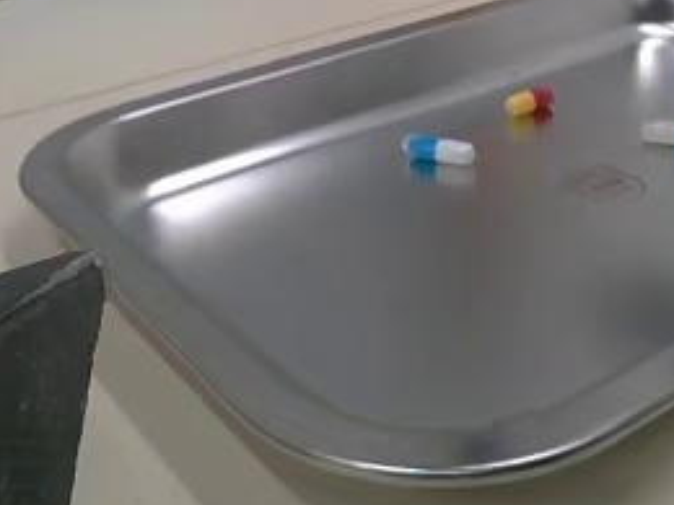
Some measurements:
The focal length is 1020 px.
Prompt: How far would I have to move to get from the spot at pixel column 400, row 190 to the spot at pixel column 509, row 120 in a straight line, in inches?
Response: 2.5in

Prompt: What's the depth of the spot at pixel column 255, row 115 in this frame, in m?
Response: 0.339m

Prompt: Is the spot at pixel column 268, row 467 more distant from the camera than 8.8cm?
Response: Yes

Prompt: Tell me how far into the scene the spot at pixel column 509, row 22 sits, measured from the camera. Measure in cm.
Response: 39.0cm

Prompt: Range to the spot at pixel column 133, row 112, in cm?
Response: 32.1cm

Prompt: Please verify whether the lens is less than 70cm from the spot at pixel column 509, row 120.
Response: Yes

